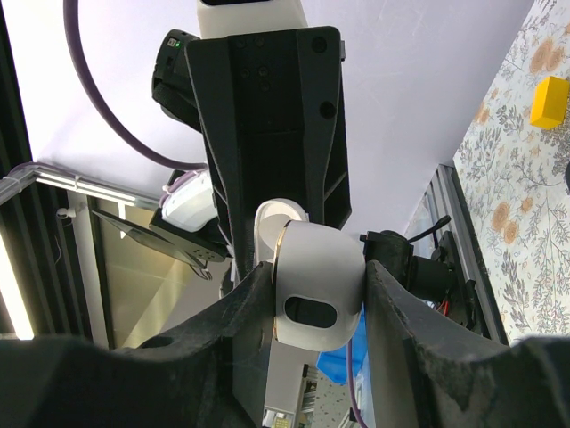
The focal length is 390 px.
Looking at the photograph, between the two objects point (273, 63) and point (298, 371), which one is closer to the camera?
point (273, 63)

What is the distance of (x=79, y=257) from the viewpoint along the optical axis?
352.9 centimetres

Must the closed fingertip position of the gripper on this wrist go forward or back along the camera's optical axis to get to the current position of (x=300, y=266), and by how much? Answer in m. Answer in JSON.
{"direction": "back", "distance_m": 0.021}

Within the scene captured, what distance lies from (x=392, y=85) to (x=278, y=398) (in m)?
2.174

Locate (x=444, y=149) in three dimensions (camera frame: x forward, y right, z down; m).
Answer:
(0.763, 0.329, -0.133)

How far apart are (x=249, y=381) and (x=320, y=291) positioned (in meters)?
0.044

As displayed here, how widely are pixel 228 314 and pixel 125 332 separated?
189.10 inches

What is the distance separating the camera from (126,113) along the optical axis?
86.8 centimetres

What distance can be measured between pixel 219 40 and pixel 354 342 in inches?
34.41

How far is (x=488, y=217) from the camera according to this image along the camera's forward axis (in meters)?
0.509

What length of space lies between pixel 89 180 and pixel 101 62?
12.32 inches

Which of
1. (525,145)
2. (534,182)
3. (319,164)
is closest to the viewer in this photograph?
(319,164)

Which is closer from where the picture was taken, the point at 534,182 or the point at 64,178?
the point at 534,182

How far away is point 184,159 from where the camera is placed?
0.908 meters

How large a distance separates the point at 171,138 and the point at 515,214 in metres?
0.708

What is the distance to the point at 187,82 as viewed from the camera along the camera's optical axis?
0.919 feet

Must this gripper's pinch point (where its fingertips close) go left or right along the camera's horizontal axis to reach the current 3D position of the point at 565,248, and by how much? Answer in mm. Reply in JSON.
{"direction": "right", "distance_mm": 253}

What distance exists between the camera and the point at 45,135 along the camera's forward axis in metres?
0.953

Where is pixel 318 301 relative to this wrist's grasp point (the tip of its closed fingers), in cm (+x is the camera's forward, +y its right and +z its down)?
(-2.2, -0.2, 0.9)

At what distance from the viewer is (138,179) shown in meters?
0.974

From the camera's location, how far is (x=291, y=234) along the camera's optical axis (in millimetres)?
133

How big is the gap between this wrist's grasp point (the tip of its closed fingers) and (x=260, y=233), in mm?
30

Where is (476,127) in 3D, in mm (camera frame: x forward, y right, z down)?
(632, 330, -148)

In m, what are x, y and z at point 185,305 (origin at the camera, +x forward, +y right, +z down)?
(2.754, -0.685, 0.638)

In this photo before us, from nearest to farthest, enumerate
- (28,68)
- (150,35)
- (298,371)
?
(150,35) < (28,68) < (298,371)

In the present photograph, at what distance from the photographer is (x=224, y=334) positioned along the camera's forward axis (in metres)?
0.077

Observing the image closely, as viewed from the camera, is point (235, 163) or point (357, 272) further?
point (235, 163)
